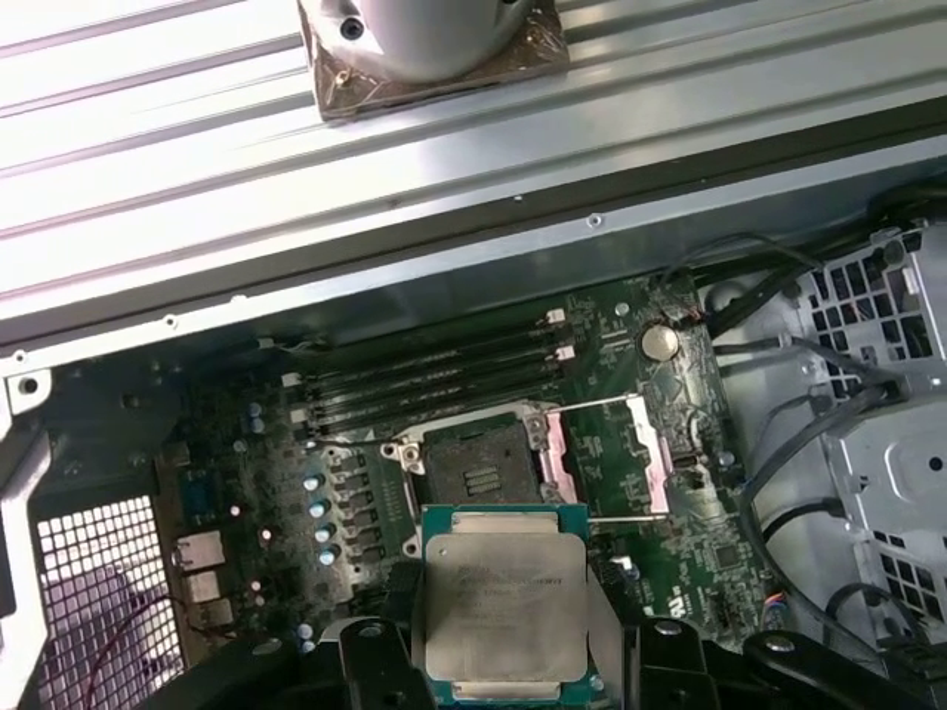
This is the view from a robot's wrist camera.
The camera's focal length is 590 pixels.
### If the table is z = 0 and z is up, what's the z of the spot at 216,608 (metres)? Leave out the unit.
0.029

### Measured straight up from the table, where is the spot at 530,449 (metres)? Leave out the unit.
0.019

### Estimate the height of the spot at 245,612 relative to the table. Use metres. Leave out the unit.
0.020

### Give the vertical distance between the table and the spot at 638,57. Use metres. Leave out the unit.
0.000

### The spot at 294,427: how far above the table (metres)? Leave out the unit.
0.016

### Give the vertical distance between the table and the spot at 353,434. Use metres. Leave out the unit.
0.015

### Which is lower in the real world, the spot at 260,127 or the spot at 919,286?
spot at 260,127

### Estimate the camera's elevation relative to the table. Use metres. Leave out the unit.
0.346

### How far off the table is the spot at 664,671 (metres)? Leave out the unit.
0.242

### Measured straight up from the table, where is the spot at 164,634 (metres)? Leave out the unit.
0.060

